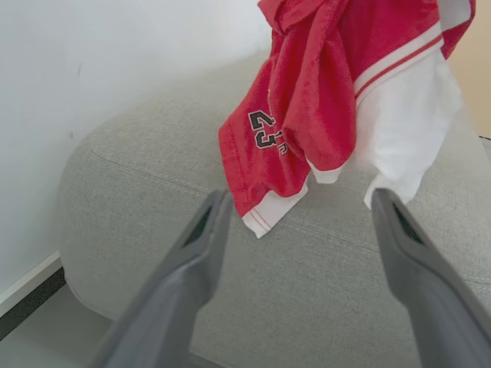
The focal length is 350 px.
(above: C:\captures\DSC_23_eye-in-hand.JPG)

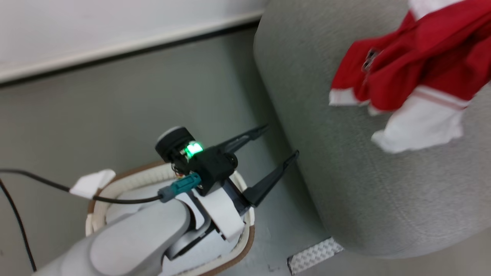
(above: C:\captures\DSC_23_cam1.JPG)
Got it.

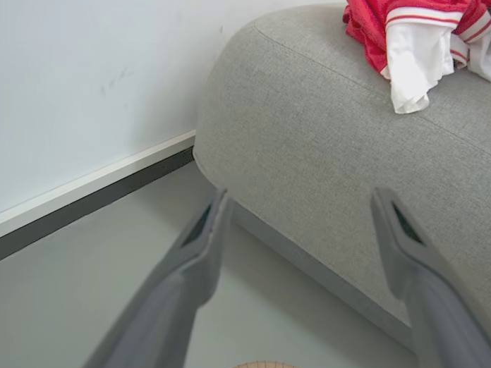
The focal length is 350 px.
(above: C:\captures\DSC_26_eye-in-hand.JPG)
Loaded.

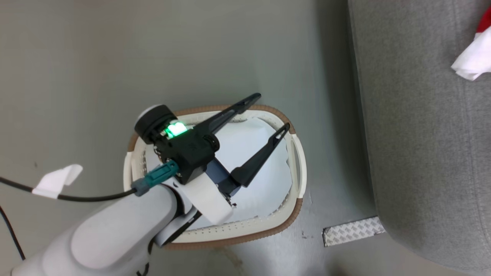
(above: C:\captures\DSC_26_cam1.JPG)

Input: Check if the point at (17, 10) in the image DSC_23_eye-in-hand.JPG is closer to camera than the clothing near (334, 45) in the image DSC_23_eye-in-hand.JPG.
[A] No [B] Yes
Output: A
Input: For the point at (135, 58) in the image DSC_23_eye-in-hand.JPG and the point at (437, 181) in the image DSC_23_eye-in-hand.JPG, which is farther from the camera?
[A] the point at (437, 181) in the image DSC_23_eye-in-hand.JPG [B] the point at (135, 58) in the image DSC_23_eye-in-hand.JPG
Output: B
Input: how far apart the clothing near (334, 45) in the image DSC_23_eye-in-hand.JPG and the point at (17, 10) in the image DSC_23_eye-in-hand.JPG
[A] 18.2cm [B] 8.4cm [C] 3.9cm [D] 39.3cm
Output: D
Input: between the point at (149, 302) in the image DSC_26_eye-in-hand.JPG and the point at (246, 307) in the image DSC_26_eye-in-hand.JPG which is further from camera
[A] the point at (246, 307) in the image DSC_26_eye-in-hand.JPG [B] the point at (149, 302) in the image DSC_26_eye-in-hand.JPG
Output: A
